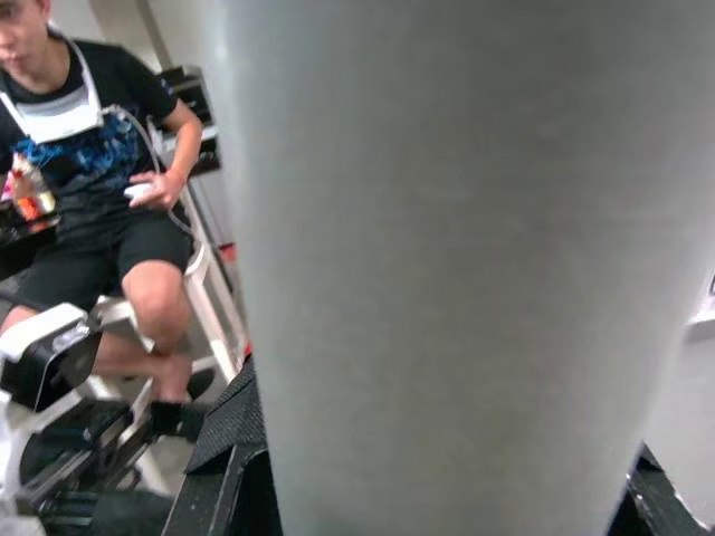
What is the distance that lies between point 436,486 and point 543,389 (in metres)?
0.019

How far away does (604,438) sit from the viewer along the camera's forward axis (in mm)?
59

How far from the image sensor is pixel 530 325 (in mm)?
48

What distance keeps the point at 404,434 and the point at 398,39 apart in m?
0.047

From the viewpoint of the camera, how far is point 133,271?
105.6 cm

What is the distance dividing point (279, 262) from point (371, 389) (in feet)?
0.065

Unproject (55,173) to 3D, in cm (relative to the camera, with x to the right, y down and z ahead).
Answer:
(-75.9, -22.2, 113.2)

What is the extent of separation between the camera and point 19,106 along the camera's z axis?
106.2cm

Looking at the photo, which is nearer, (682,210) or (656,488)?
(682,210)

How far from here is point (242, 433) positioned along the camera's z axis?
7.3cm

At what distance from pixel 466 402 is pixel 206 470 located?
0.039 meters

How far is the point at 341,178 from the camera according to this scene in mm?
50

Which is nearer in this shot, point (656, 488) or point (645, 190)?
point (645, 190)

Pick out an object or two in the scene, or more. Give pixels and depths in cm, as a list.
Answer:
- person (91, 168): 114.2 cm
- white leg (447, 269): 4.7 cm

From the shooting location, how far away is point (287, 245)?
52 mm

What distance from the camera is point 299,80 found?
50 mm

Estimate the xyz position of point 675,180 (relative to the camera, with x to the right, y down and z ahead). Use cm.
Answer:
(3.4, -0.9, 4.8)
